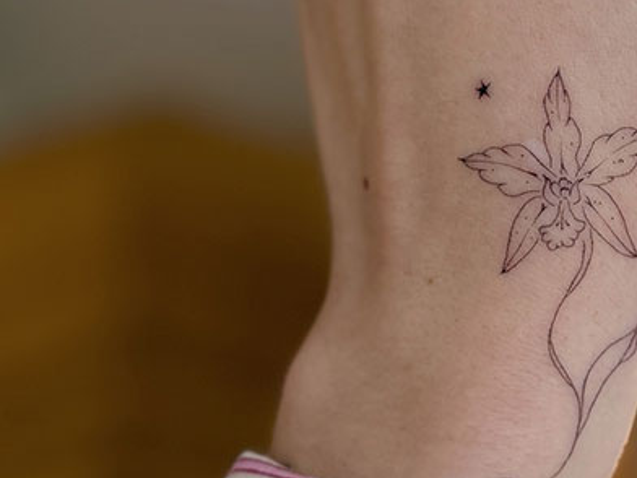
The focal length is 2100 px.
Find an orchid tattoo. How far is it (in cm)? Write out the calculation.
Location: (569, 225)
Endpoints: (559, 72), (563, 469)
Apparent size = sqrt((563 - 559)^2 + (469 - 72)^2) = 397 px
True size: about 6.0 cm
Distance = focal length * true size / apparent size = 2100 * 6.0 / 397 = 31.7 cm
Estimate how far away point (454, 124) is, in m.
0.319
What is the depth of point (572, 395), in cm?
31.4
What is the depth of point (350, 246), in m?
0.336
